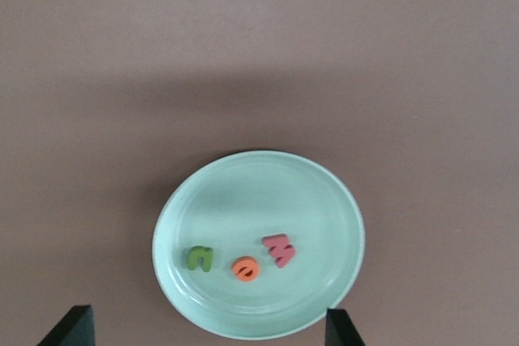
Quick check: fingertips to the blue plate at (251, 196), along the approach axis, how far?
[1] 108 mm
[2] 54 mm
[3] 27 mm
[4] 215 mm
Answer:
[4] 215 mm
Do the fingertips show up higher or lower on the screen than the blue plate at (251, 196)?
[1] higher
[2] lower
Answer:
[2] lower
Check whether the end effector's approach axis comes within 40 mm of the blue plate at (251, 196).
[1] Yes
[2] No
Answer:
[1] Yes
